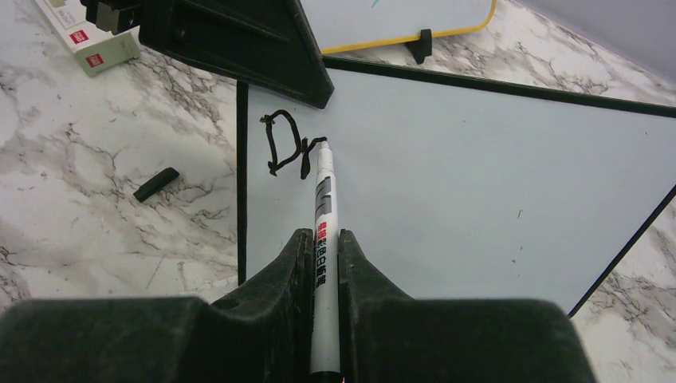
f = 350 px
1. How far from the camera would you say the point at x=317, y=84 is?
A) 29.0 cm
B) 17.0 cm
B
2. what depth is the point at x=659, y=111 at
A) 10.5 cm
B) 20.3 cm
B
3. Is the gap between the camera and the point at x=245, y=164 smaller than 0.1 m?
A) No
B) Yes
A
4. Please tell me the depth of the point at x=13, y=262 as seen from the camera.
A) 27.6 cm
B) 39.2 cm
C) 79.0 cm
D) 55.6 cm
A
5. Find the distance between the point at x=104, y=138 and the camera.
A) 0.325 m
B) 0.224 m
A
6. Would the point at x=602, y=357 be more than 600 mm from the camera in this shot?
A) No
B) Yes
A
